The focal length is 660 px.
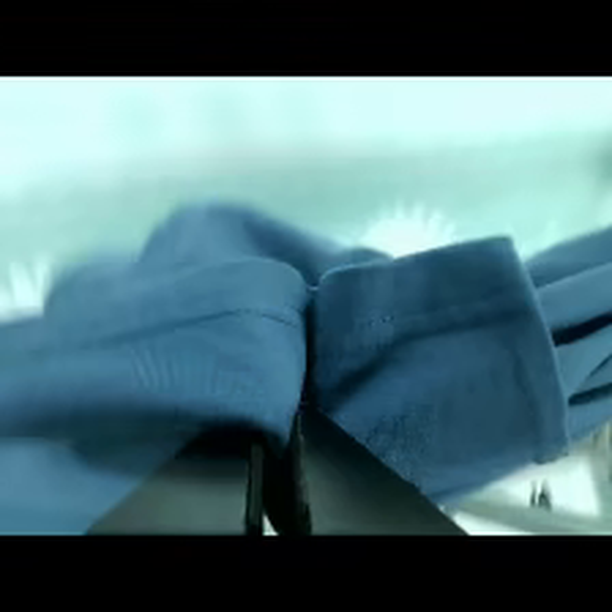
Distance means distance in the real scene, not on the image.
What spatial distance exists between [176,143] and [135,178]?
0.165 ft

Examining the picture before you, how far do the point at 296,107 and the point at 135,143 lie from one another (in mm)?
157

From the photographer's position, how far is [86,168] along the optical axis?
20.33 inches

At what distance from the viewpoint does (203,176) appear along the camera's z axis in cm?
55.1

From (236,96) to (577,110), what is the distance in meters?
0.396

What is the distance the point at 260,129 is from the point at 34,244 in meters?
0.222

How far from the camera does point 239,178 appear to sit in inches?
22.15

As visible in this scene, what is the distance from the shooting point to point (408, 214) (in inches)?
24.34

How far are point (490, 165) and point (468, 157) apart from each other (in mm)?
27

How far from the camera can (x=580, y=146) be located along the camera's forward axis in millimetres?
719

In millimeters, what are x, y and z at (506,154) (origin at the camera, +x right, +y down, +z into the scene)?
(229, -168, 677)

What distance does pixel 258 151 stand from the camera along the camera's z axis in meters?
0.577

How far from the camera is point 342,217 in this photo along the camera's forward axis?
1.937 ft

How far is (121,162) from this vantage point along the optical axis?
0.528 m

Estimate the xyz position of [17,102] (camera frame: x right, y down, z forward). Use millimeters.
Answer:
(-208, -167, 510)

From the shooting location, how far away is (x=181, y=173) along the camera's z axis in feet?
1.787

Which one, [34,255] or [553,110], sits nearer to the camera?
[34,255]

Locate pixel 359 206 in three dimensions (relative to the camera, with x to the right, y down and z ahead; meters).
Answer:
(0.068, -0.101, 0.600)

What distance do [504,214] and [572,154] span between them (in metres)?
0.127

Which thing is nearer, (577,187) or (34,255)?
(34,255)
